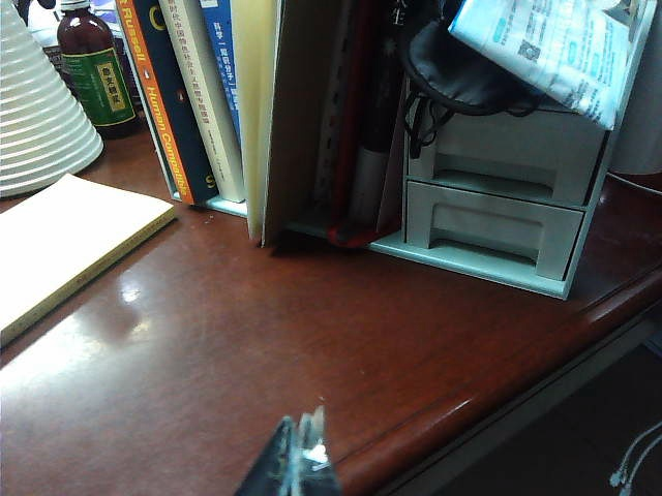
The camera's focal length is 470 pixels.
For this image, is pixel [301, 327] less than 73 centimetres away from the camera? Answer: yes
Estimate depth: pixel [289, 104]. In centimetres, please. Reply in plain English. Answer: The depth of pixel [289, 104] is 31.5 centimetres.
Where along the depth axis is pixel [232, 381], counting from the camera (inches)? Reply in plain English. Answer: From the viewpoint of this photo, pixel [232, 381] is 11.4 inches away.
